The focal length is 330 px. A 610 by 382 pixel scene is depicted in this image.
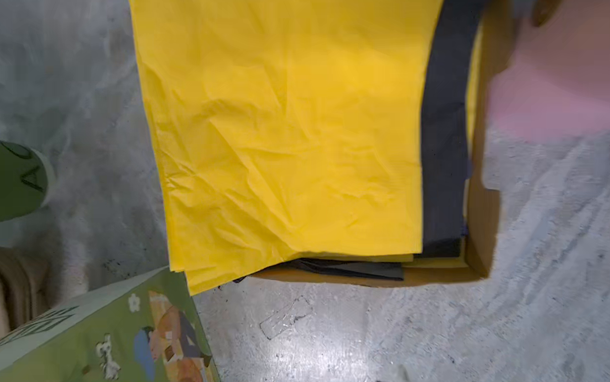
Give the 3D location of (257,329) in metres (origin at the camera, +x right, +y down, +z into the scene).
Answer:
(-0.048, 0.130, 0.321)

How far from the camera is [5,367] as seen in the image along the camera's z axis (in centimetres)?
14.0

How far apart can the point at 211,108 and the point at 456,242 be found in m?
0.220

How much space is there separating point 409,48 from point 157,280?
0.869 feet

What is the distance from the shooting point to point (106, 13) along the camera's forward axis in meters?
0.312

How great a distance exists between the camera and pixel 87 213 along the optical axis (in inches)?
12.69

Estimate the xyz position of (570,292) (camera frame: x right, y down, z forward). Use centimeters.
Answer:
(23.1, 8.5, 30.8)

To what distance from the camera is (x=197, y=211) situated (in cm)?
22.8

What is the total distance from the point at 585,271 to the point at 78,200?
0.480m

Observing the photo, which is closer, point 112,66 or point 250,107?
point 250,107

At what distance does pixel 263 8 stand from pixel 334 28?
5.1 centimetres

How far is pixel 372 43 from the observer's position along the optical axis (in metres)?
0.247

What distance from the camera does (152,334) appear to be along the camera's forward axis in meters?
0.248

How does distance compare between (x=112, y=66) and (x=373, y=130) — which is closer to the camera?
(x=373, y=130)

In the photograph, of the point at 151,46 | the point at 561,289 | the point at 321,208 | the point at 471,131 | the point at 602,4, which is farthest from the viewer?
the point at 561,289

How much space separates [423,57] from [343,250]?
14.6cm

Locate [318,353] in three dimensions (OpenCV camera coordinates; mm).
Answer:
(12, 150, 320)

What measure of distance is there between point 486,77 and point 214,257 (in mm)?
243

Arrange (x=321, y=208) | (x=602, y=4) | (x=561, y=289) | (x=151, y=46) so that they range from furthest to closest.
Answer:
(x=561, y=289), (x=321, y=208), (x=151, y=46), (x=602, y=4)

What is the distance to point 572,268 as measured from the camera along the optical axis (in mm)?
307

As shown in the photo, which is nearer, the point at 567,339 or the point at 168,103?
the point at 168,103

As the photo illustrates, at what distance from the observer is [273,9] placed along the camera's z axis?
233mm

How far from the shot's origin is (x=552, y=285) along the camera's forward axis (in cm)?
30.9
